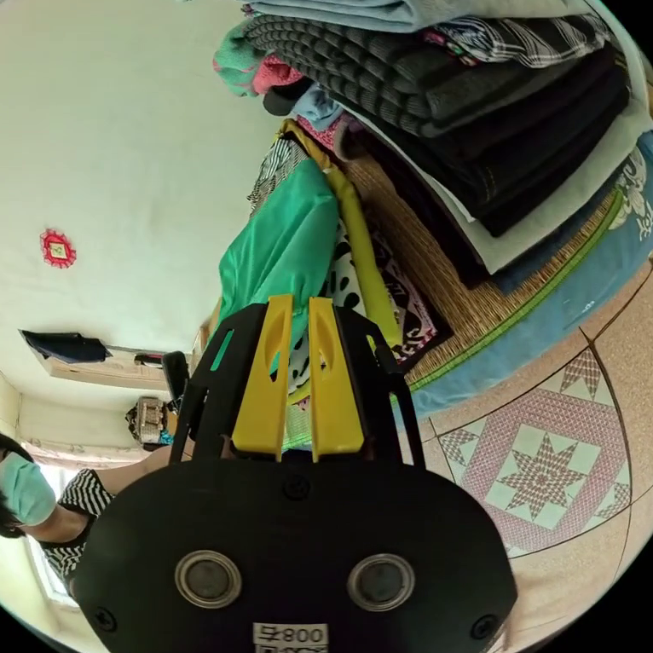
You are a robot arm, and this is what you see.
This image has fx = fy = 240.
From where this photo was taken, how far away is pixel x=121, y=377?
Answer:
The z-distance from the camera to pixel x=121, y=377 is 191.1 cm.
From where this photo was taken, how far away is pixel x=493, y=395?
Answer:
The z-distance from the camera to pixel x=493, y=395 is 59.6 cm.
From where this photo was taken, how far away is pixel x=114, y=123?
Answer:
The z-distance from the camera to pixel x=114, y=123 is 38.8 cm.
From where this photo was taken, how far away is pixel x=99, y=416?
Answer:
The z-distance from the camera to pixel x=99, y=416 is 214.7 cm.
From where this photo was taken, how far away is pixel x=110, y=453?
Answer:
The z-distance from the camera to pixel x=110, y=453 is 199.8 cm.
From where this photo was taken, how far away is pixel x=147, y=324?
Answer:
The z-distance from the camera to pixel x=147, y=324 is 131.5 cm.
